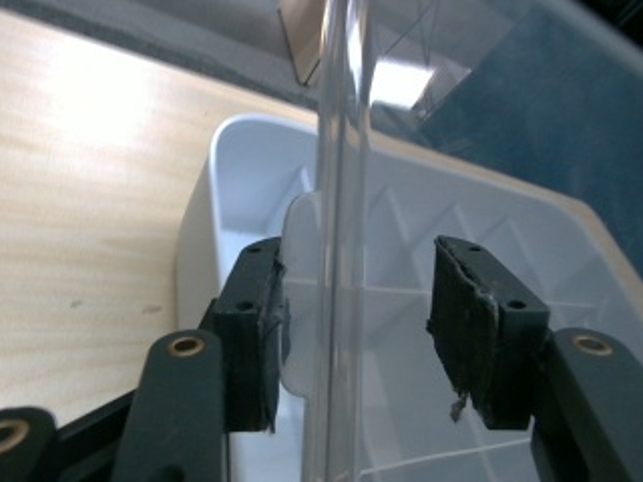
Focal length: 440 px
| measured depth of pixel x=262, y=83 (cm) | 156.8 |
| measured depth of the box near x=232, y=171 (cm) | 22.6 |
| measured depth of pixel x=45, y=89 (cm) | 25.6 |
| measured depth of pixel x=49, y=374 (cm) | 17.8 |
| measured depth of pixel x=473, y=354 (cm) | 8.2 |
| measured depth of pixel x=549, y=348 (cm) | 6.9 |
